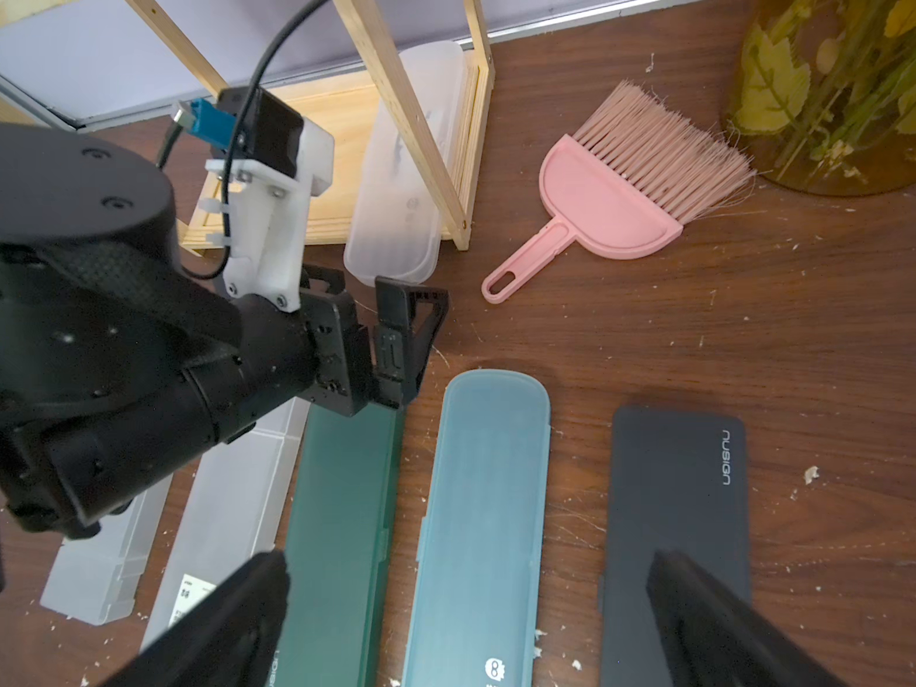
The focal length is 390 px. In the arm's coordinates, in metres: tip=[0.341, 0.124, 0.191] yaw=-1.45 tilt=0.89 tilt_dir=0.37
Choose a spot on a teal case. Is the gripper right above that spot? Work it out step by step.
Teal case: pixel (471, 641)
Where the gripper would land: (528, 547)
Offset right in the picture: about -0.037 m
Offset up in the picture: about -0.047 m
Picture right, in the arm's axes = (cos(yaw), sin(yaw)) = (cos(-1.45), sin(-1.45)) = (0.121, -0.993)
Picture up, in the arm's axes = (-sin(yaw), cos(yaw)) = (0.993, 0.121)
Move = offset right * picture right + offset up * picture up = -0.037 * (0.121, -0.993) + (-0.047) * (0.993, 0.121) = (-0.051, 0.031) m
Goal = tip + move = (0.341, 0.124) + (-0.051, 0.031) = (0.290, 0.155) m
Distance to move = sqrt((-0.051)^2 + 0.031^2) = 0.060 m
Lined up (within 0.02 m)? 0.060 >= 0.02, so no
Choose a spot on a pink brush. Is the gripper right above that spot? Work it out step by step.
Pink brush: pixel (639, 173)
Where the gripper would land: (528, 547)
Offset right in the picture: about 0.102 m
Offset up in the picture: about 0.248 m
Picture right, in the arm's axes = (cos(yaw), sin(yaw)) = (cos(-1.45), sin(-1.45)) = (0.121, -0.993)
Picture up, in the arm's axes = (-sin(yaw), cos(yaw)) = (0.993, 0.121)
Move = offset right * picture right + offset up * picture up = 0.102 * (0.121, -0.993) + 0.248 * (0.993, 0.121) = (0.259, -0.071) m
Goal = tip + move = (0.341, 0.124) + (0.259, -0.071) = (0.600, 0.053) m
Distance to move = sqrt(0.259^2 + (-0.071)^2) = 0.269 m
Lined up (within 0.02 m)? 0.269 >= 0.02, so no
